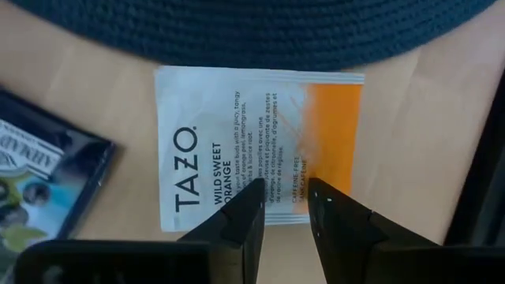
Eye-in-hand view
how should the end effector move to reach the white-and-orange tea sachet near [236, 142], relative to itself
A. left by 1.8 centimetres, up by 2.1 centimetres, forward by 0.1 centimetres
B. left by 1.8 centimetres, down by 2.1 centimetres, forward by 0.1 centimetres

A

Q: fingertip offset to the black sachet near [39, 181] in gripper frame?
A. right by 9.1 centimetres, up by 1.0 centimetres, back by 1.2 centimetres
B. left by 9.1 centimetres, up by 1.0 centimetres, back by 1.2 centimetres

B

